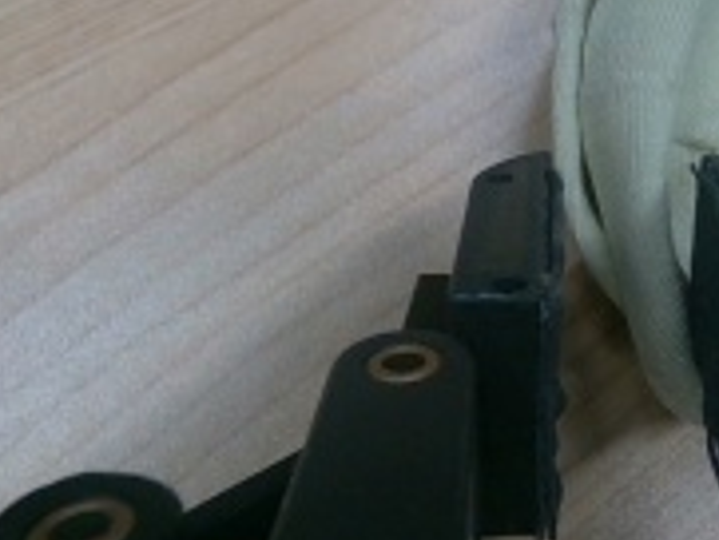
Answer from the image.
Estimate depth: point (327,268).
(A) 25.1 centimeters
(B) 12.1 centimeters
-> B
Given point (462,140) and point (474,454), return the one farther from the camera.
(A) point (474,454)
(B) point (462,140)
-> B
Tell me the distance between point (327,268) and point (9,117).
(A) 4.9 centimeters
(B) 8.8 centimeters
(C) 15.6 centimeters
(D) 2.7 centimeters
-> A
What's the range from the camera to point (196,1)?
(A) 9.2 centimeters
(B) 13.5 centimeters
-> B
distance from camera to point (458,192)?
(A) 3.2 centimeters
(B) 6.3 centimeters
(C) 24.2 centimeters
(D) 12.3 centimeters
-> D
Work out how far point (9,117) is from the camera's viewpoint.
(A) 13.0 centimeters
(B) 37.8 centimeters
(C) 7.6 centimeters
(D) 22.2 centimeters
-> A
